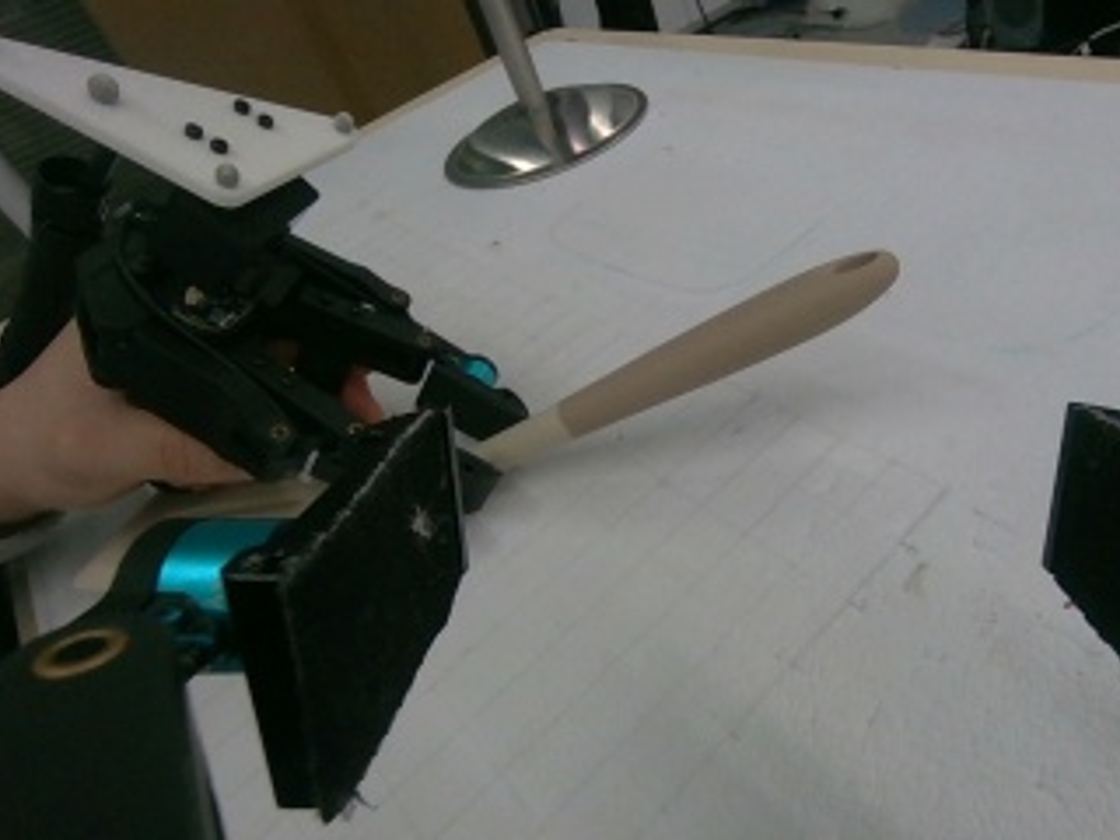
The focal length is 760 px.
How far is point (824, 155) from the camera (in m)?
0.395
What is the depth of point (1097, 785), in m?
0.161
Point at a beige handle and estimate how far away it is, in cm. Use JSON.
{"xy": [817, 299], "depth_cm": 21.7}
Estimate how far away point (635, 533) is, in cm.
24.4
